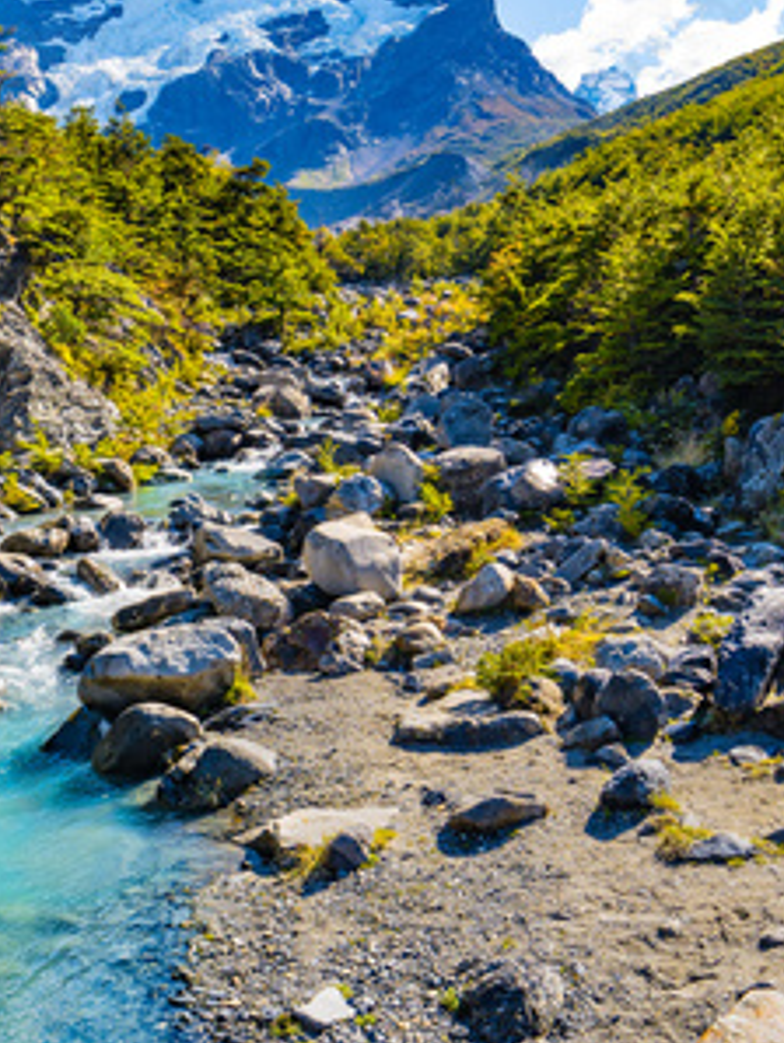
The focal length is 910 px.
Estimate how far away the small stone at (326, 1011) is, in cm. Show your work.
Endpoints: (302, 1026), (345, 997)
Real span: about 33.7 cm
Span in pixels = sqrt((345 - 302)^2 + (1026 - 997)^2) = 52 px
Distance = focal length * real span / span in pixels = 910 * 33.7 / 52 = 589.8 cm
